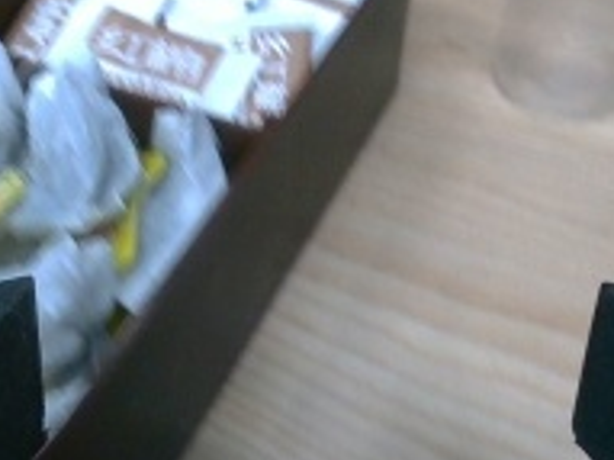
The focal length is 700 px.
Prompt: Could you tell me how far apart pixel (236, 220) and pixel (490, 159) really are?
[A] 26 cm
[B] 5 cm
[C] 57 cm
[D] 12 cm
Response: [D]

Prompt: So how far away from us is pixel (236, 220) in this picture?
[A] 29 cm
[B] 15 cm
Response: [B]

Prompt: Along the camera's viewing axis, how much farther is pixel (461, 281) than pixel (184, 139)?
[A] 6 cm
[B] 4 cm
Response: [B]

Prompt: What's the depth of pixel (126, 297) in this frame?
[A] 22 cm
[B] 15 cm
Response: [B]

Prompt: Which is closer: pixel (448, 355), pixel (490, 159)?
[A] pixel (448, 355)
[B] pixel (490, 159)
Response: [A]

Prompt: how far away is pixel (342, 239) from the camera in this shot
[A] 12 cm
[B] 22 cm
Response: [B]

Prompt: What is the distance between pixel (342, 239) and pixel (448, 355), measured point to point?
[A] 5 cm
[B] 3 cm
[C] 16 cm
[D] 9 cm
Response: [A]

